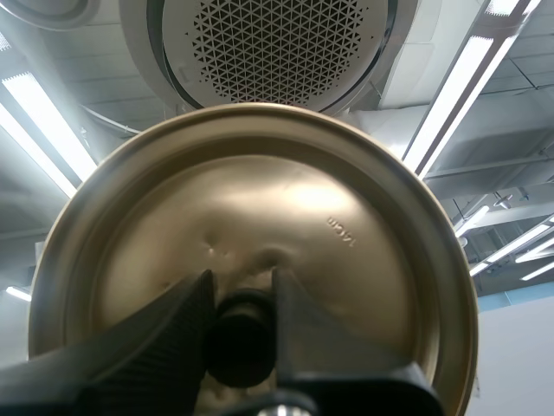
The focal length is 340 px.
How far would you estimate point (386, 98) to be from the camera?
1735 mm

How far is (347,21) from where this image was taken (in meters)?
0.93

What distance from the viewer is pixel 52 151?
1.31m

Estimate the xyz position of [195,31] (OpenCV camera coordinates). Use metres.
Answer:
(-0.226, -0.450, 0.857)

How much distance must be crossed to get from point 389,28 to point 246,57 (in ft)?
1.46

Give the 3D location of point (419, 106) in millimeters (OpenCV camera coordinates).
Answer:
(762, -565, 1875)

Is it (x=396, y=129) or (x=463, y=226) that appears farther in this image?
(x=463, y=226)

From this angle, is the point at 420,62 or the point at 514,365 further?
the point at 420,62

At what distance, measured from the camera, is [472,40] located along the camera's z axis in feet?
3.58

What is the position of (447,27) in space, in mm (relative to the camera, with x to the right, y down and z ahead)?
(723, -788, 1461)

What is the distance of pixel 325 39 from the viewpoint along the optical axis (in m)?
0.95

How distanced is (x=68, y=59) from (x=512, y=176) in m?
2.50

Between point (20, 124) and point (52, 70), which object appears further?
point (52, 70)

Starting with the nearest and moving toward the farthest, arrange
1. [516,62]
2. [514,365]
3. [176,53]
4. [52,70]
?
[514,365], [176,53], [52,70], [516,62]

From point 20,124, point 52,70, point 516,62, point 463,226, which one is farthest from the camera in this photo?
point 463,226

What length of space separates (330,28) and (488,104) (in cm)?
130.8

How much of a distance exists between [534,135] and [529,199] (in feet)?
3.25

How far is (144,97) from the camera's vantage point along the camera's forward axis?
1.70 metres

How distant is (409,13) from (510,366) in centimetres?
93.1

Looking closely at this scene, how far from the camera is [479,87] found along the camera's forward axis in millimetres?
1256

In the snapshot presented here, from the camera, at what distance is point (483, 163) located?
74.62 inches

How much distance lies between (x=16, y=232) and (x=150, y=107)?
1340 mm

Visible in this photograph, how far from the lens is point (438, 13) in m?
1.35
